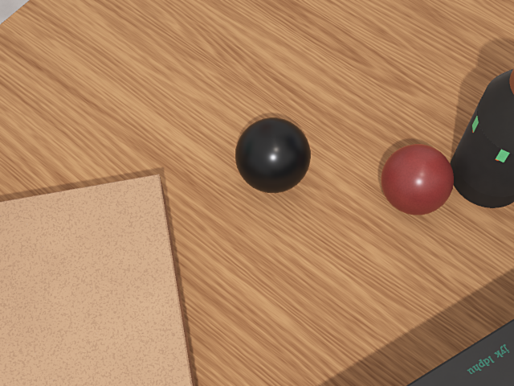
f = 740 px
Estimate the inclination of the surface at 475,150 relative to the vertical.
0 degrees
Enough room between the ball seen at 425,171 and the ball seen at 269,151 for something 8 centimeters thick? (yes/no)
no
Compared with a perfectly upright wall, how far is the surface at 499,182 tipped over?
0 degrees
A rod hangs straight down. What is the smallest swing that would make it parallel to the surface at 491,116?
24 degrees
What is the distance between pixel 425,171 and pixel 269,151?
8 centimeters
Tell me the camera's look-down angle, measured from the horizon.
64 degrees
